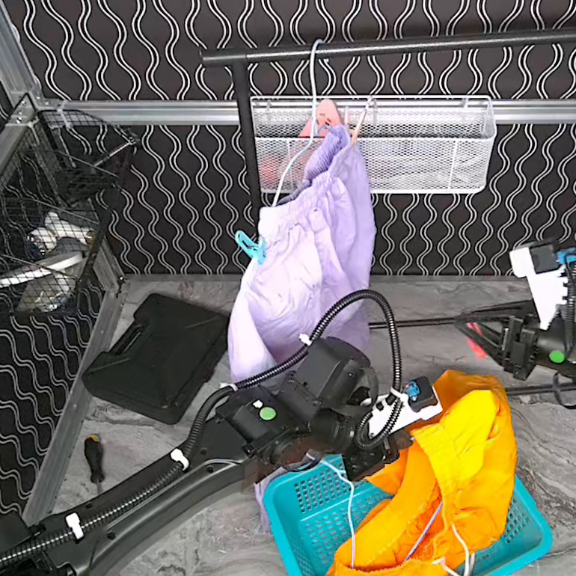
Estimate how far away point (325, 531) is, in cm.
88.3
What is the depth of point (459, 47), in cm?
61.6
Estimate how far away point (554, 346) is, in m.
0.596
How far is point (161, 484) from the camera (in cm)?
47.3
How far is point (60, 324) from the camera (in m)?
1.069
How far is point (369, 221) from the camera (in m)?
0.913
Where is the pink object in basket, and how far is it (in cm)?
(328, 114), 90.1 cm
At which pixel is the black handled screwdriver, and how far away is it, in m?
(93, 448), 0.959 m
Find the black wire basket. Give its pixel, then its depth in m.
(31, 242), 0.858 m
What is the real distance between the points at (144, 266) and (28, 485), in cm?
51.5
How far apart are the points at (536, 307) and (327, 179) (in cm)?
30.6
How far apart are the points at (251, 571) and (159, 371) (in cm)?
38.5
